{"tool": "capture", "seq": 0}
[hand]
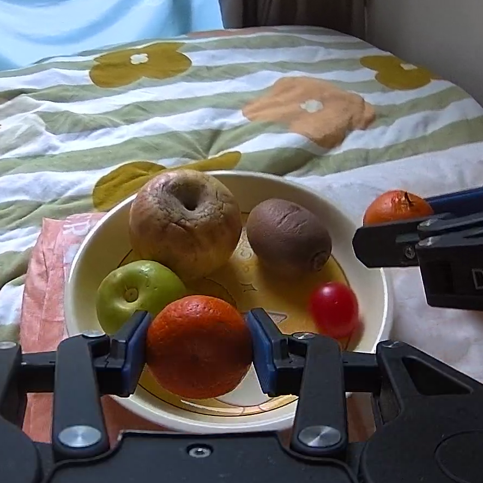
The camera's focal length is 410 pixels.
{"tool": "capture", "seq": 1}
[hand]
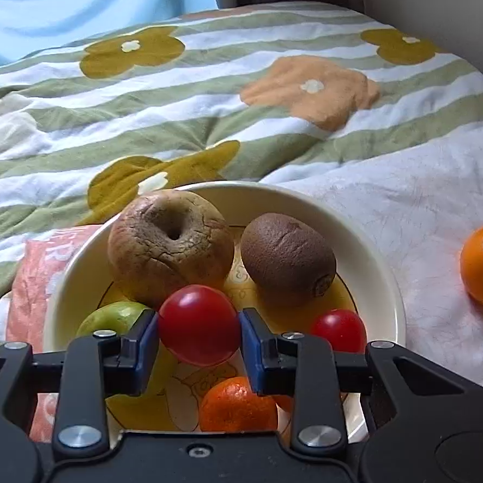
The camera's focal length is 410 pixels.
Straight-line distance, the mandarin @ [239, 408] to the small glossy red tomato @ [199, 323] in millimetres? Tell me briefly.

Roughly 63mm.

